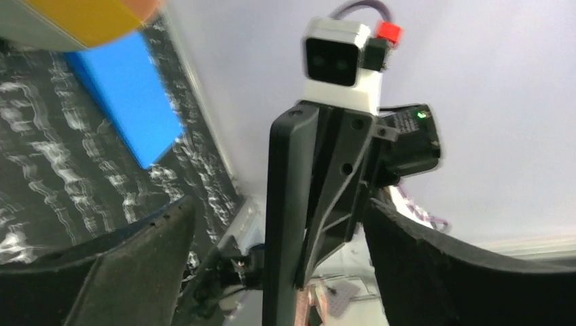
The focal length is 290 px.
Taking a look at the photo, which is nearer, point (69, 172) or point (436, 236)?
point (436, 236)

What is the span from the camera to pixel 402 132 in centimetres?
26.8

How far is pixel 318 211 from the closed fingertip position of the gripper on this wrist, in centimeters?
3.9

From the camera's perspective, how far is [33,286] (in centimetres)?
5.2

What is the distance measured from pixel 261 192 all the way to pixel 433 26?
60.1 cm

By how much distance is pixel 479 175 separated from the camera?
72.9 centimetres

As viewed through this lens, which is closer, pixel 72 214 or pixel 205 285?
pixel 72 214

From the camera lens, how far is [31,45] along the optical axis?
32.5cm

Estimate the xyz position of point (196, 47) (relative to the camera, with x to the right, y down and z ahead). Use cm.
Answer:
(-22.1, -30.5, 75.1)

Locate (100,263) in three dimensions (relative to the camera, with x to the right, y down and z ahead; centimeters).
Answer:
(-4.4, 2.4, 7.1)

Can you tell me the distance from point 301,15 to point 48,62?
0.496 meters

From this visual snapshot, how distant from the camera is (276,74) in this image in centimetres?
73.1

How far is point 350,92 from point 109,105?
404 mm

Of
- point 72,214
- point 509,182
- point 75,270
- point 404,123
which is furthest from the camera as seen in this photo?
point 509,182

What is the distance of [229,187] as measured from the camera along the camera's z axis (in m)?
0.785

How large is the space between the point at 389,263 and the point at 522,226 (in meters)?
0.896

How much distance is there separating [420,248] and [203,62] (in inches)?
30.66

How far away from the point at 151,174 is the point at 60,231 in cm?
18.5

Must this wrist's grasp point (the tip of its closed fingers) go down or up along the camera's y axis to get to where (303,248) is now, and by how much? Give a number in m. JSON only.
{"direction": "down", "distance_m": 0.029}

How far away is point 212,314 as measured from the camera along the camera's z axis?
1.950ft

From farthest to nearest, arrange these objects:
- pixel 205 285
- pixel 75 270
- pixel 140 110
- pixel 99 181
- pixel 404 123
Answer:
pixel 205 285 > pixel 140 110 > pixel 99 181 > pixel 404 123 > pixel 75 270

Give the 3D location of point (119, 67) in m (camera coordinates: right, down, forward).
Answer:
(-0.273, -0.164, 0.487)

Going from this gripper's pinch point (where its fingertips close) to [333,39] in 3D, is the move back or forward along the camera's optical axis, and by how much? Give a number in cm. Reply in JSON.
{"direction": "forward", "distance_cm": 4.2}

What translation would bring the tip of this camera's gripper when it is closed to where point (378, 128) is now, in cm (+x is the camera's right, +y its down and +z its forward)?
(7.0, -4.4, 5.9)

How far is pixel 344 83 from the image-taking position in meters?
0.212

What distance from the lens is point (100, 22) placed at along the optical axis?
1.021 feet

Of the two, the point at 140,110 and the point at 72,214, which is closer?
the point at 72,214
